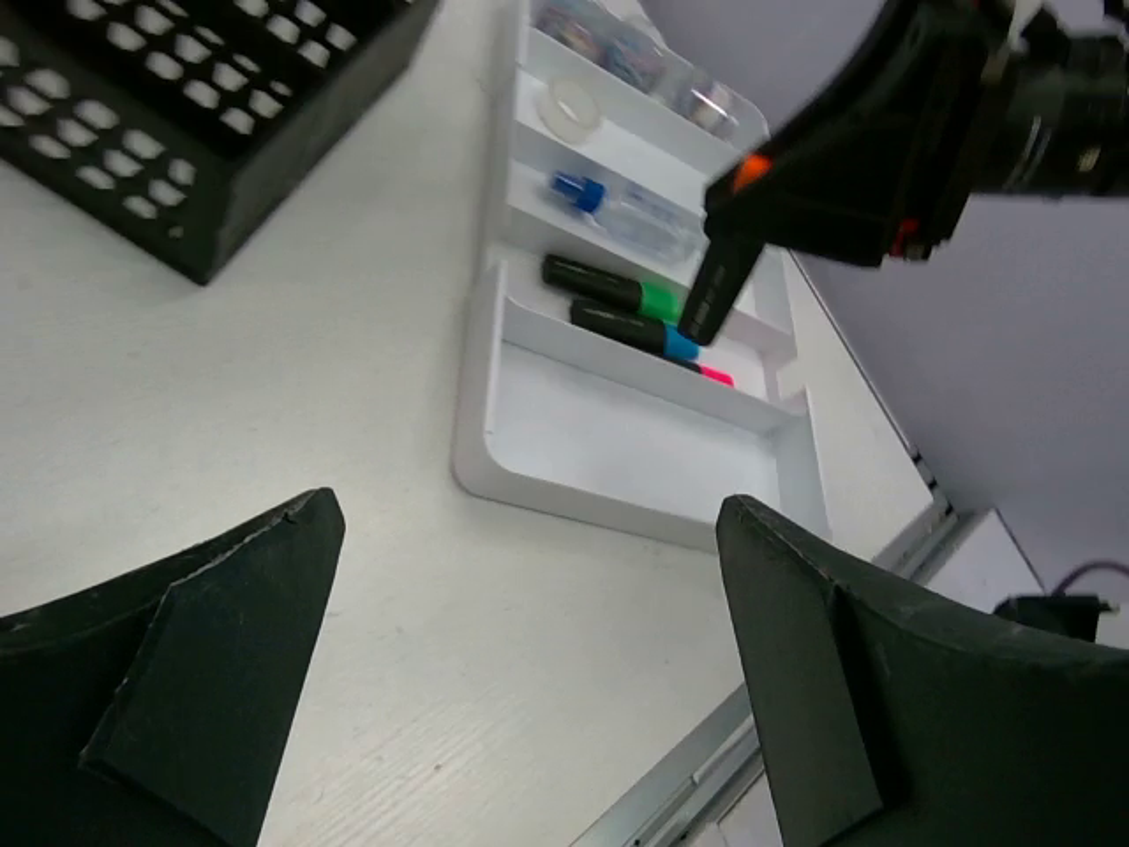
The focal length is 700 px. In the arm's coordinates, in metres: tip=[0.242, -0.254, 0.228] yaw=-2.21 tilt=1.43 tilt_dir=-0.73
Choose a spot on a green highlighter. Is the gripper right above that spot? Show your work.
Green highlighter: at (644, 295)
Going straight down, the gripper lands at: (282, 668)
Offset right in the picture ≈ 0.189 m
Offset up in the picture ≈ 0.271 m
Picture right, in the arm's axes = (cos(yaw), sin(yaw)) = (cos(-2.21), sin(-2.21)) = (-0.597, -0.803)
Picture up, in the arm's axes = (-sin(yaw), cos(yaw)) = (0.803, -0.597)
Move = offset right * picture right + offset up * picture up = 0.189 * (-0.597, -0.803) + 0.271 * (0.803, -0.597) = (0.105, -0.314) m
Goal = tip + move = (0.242, -0.254) + (0.105, -0.314) = (0.347, -0.568) m
Distance to move = sqrt(0.105^2 + (-0.314)^2) = 0.331 m
Lined up (within 0.02 m)? 0.331 >= 0.02, so no
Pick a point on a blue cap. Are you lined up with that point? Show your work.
Blue cap: at (586, 193)
Going straight down, the gripper lands at: (282, 668)
Offset right in the picture ≈ 0.136 m
Offset up in the picture ≈ 0.339 m
Picture right, in the arm's axes = (cos(yaw), sin(yaw)) = (cos(-2.21), sin(-2.21)) = (-0.597, -0.803)
Picture up, in the arm's axes = (-sin(yaw), cos(yaw)) = (0.803, -0.597)
Move = offset right * picture right + offset up * picture up = 0.136 * (-0.597, -0.803) + 0.339 * (0.803, -0.597) = (0.191, -0.312) m
Goal = tip + move = (0.242, -0.254) + (0.191, -0.312) = (0.433, -0.566) m
Distance to move = sqrt(0.191^2 + (-0.312)^2) = 0.366 m
Lined up (within 0.02 m)? 0.366 >= 0.02, so no
